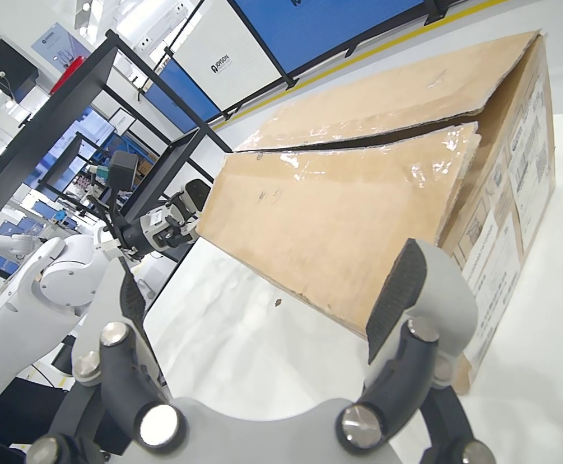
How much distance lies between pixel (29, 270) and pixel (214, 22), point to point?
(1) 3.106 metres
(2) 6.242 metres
1
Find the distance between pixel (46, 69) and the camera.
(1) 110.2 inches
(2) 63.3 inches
1
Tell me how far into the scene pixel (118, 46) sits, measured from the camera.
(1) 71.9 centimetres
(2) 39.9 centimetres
1
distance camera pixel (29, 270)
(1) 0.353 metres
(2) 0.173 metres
1
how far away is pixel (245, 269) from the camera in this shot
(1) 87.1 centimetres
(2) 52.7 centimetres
2
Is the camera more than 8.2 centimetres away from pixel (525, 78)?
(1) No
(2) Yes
2
